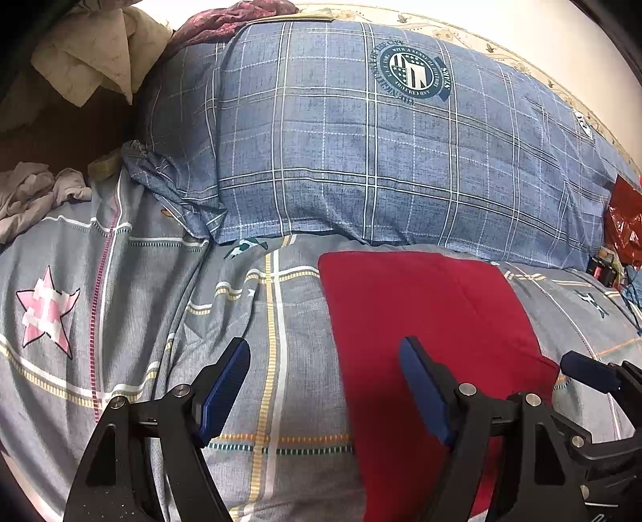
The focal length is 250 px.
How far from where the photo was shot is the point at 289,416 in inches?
6.42

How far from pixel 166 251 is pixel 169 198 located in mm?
118

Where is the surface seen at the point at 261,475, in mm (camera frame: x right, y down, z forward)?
(-41, 136, 124)

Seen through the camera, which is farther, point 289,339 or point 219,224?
point 219,224

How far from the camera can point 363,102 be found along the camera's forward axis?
0.319 metres

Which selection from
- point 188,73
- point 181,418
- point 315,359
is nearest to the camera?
point 181,418

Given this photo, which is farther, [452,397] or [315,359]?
[315,359]

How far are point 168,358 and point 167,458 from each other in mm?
180

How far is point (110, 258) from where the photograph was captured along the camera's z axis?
228mm

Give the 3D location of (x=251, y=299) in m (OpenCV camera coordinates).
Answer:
(-0.075, 0.030, 0.259)

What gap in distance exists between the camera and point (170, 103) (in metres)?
0.308

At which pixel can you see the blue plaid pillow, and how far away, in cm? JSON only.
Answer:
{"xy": [381, 152], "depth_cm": 34.6}

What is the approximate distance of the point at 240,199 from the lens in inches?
15.04

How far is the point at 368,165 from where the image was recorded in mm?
353

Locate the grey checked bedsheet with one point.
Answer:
(160, 321)

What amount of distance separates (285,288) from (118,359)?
7.87 inches

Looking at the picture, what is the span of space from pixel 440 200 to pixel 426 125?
0.125 m

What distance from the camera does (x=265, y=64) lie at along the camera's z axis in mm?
298

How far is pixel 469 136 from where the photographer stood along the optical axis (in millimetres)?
322
